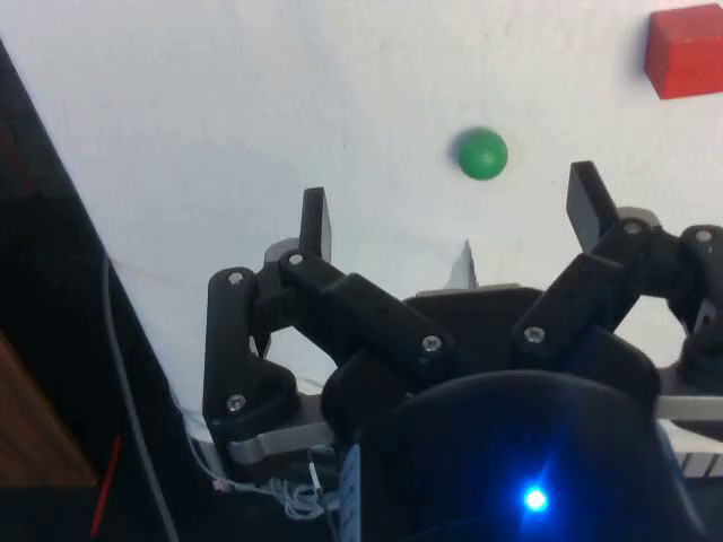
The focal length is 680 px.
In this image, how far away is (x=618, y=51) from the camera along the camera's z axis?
21.77 inches

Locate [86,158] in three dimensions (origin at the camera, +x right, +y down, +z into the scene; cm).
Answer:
(-25.3, -11.4, 63.3)

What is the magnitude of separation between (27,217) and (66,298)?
0.20 m

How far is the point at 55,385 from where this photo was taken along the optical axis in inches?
42.81

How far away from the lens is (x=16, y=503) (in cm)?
110.9

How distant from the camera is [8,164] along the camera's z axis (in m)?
1.36

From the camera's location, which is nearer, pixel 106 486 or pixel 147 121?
pixel 147 121

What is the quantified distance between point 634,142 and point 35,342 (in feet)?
3.09

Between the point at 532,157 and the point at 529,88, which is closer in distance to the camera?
the point at 529,88

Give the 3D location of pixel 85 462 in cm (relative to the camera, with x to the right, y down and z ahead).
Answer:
(-43.7, 28.1, 108.7)

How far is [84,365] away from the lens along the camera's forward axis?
44.05 inches

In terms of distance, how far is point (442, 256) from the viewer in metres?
0.72

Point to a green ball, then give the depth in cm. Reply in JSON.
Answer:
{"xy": [481, 153], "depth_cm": 58.3}

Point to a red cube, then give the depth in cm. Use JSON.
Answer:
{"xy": [685, 53], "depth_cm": 50.1}

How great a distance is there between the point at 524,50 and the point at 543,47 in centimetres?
1.5

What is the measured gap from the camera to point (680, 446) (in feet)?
3.16

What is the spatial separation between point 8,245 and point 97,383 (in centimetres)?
28.8

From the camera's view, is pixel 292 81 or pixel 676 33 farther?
pixel 292 81

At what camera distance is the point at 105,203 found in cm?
67.1
